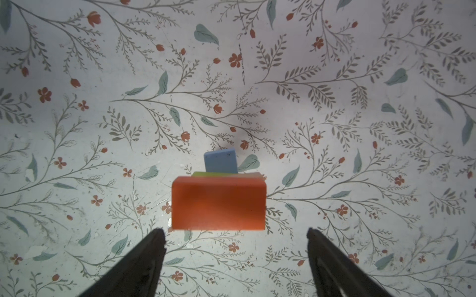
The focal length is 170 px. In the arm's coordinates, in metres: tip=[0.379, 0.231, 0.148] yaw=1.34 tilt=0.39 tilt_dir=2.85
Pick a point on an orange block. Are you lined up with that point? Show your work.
Orange block: pixel (214, 203)
Where the gripper would land: (234, 229)
Error right in the image: about -0.012 m
Error up in the image: about 0.016 m
Image right, in the arm's axes = (cos(yaw), sin(yaw)) = (cos(1.34), sin(1.34)) = (0.229, 0.973)
Image up, in the arm's axes = (-sin(yaw), cos(yaw)) = (-0.973, 0.229)
Move = error right * image right + error up * image up = -0.012 * (0.229, 0.973) + 0.016 * (-0.973, 0.229) = (-0.018, -0.008) m
Target = tip + move = (0.379, 0.231) + (-0.018, -0.008) = (0.361, 0.223) m
Length of the move = sqrt((-0.018)^2 + (-0.008)^2) = 0.01970 m
Lined up (within 0.02 m)? 0.01970 < 0.02, so yes
